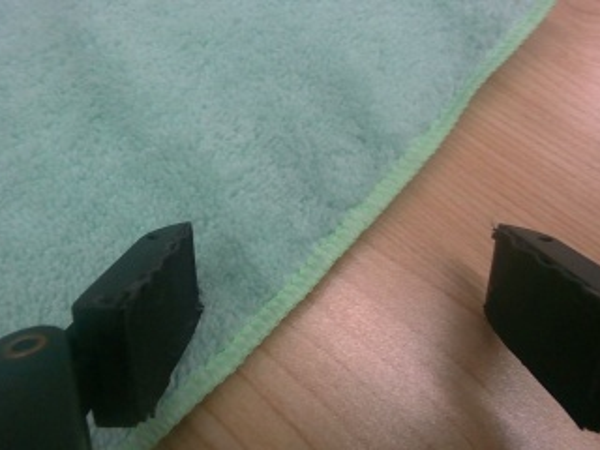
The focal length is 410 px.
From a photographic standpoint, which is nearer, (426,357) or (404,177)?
(426,357)

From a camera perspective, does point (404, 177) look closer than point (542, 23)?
Yes

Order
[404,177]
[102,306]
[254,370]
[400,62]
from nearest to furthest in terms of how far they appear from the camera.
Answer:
[102,306] → [254,370] → [404,177] → [400,62]

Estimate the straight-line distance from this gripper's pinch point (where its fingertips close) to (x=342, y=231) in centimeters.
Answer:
0.5

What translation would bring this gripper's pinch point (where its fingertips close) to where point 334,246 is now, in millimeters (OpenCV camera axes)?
(-1, 0, 1)

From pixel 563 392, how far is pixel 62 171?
13.6 centimetres

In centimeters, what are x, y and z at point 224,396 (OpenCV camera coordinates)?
(-1.8, 4.1, 9.7)

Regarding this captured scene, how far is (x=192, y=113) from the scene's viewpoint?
0.13 meters

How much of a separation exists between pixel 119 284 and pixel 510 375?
92mm

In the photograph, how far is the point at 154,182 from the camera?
0.397 ft

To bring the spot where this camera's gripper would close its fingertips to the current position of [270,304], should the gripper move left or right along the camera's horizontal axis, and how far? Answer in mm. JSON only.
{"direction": "left", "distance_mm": 18}

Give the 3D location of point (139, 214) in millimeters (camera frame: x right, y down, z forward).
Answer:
(-40, -3, 103)

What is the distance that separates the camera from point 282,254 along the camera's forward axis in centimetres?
11.2

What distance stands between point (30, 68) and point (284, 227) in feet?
0.35

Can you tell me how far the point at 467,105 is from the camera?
0.14 m

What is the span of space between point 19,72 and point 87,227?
7.8cm

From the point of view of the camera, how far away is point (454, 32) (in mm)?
149

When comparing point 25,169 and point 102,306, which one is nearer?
point 102,306

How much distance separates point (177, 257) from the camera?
3.16 inches

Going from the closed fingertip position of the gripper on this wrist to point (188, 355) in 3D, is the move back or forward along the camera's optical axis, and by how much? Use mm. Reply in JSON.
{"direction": "back", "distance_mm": 23}

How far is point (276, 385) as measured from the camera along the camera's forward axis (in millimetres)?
98

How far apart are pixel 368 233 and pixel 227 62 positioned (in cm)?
7.9

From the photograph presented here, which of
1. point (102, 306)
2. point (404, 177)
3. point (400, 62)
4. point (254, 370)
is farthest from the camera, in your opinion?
point (400, 62)

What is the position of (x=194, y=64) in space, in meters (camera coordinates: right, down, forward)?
(-0.037, -0.056, 0.142)

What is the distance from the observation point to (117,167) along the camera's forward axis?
0.12 meters

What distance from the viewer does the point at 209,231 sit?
9.9cm

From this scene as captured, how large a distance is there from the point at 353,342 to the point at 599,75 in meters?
0.13
